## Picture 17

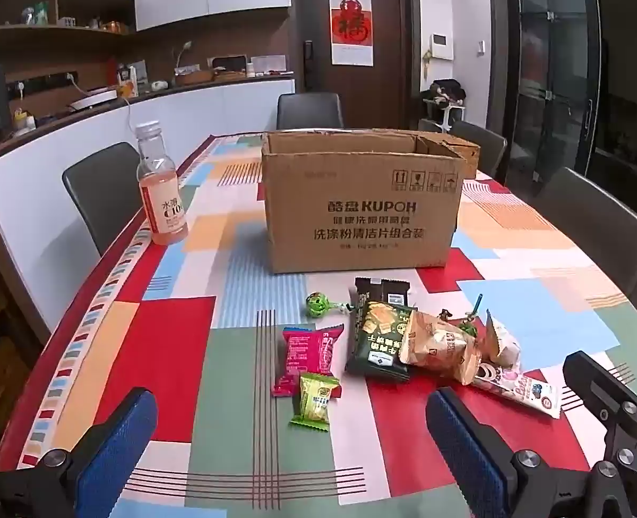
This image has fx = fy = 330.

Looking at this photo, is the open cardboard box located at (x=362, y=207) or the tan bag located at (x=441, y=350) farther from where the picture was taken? The open cardboard box.
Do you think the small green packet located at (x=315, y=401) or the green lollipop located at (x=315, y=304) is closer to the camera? The small green packet.
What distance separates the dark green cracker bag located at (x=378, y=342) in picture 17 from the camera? 0.272 meters.
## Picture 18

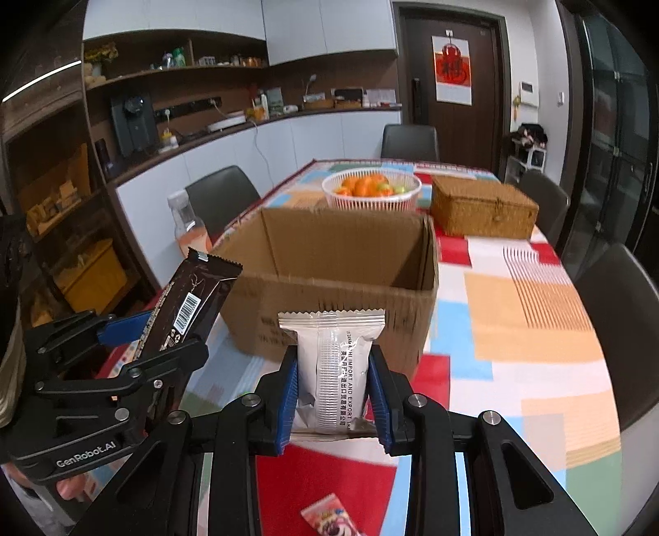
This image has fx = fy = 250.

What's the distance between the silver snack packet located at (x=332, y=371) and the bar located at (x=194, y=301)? 0.097 meters.
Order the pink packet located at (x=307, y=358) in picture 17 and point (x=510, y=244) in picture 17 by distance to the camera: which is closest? The pink packet located at (x=307, y=358) in picture 17.
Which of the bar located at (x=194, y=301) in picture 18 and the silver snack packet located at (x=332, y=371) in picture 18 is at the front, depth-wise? The silver snack packet.
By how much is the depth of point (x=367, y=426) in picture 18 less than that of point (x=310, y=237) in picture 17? 0.283 meters.
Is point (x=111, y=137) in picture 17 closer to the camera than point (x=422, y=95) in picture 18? Yep.
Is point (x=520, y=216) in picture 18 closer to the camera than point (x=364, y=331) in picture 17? Nope.
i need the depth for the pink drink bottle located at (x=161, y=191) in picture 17 0.437 meters.
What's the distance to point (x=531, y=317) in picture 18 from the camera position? 0.319 meters.
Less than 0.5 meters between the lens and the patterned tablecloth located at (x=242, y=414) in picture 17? Yep.
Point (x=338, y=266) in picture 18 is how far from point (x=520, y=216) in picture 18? 0.451 meters.
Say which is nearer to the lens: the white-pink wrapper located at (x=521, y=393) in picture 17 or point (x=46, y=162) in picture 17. The white-pink wrapper located at (x=521, y=393) in picture 17.
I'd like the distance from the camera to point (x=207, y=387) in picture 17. 0.259 meters.
